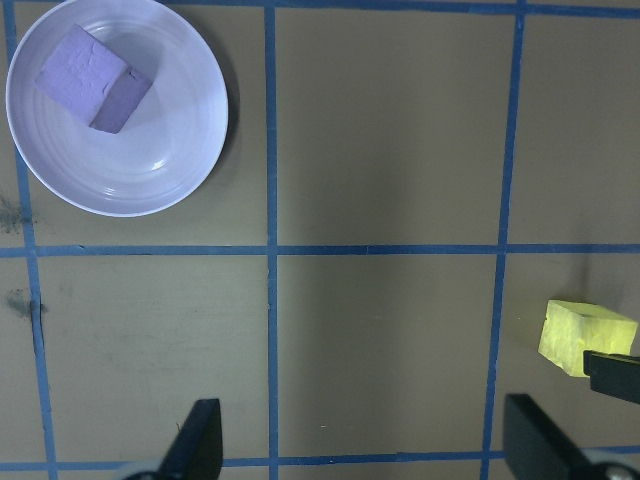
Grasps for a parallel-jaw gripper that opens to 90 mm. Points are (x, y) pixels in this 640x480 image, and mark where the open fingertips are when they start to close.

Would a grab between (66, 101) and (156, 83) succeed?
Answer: No

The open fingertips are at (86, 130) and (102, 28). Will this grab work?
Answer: Yes

